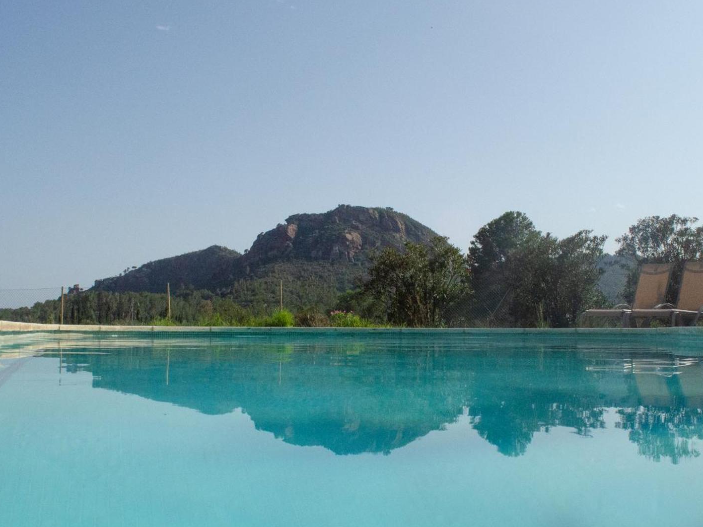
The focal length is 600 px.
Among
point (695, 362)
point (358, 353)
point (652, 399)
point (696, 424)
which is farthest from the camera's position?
point (358, 353)

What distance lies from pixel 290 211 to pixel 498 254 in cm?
936

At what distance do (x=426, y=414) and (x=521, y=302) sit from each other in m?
8.61

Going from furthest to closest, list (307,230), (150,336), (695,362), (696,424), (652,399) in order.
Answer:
(307,230)
(150,336)
(695,362)
(652,399)
(696,424)

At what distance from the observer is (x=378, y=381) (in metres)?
4.50

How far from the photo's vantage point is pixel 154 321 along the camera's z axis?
13.6 meters

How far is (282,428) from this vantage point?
2778 mm

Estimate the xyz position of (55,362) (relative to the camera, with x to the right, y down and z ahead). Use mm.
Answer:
(-2928, 985, 5957)

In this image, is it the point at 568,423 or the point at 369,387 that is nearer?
the point at 568,423

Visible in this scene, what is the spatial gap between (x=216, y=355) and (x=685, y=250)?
943 centimetres

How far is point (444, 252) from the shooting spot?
1111cm

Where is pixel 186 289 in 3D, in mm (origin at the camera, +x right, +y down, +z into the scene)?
(-7895, 1224, 28763)

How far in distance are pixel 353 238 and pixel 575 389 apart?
116 feet

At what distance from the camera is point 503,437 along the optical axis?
2564 mm

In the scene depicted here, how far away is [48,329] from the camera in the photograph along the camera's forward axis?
40.4 feet

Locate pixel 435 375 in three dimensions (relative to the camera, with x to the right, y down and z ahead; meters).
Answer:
(0.70, 0.94, 4.97)

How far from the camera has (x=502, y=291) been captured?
37.7 feet

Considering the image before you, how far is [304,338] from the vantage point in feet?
35.9

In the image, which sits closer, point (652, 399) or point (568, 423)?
point (568, 423)

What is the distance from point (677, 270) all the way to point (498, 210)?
5206 mm

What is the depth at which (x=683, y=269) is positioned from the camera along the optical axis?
34.6 feet

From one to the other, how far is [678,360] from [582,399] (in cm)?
334
